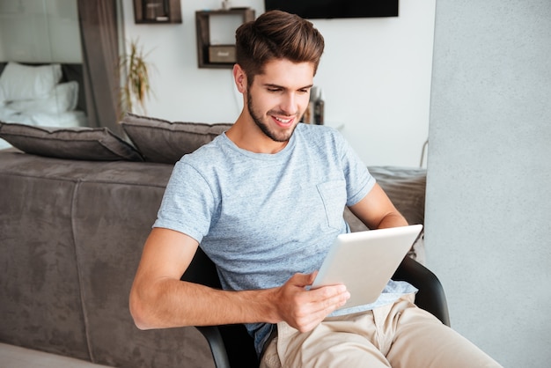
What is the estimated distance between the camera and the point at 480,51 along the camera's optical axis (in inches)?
64.1

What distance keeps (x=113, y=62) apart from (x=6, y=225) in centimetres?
372

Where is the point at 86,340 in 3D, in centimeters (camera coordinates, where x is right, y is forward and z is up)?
(-72, 228, -60)

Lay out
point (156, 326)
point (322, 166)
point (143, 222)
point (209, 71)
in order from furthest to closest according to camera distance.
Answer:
1. point (209, 71)
2. point (143, 222)
3. point (322, 166)
4. point (156, 326)

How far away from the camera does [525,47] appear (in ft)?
5.25

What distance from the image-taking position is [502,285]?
1.79 meters

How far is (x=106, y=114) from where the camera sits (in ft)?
18.3

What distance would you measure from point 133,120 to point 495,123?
1213mm

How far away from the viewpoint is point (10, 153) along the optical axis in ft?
7.83

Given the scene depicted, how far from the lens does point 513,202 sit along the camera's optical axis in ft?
5.61

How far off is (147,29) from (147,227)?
413cm

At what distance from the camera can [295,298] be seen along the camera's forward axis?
1.09 m

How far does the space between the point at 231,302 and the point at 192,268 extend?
212 millimetres

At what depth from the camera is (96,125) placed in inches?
215

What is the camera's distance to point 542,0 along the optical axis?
157 cm

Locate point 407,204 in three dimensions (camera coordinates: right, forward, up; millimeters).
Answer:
(426, 1920, -67)

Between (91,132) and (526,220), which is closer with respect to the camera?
(526,220)

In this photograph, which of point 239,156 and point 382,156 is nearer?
point 239,156

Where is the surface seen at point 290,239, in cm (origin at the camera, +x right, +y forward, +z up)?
(3, 136, -13)

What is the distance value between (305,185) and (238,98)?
418 cm

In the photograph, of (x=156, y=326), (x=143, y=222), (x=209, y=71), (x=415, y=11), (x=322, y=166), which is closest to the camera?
(x=156, y=326)

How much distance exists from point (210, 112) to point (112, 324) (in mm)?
3640

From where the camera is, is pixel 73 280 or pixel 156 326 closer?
pixel 156 326
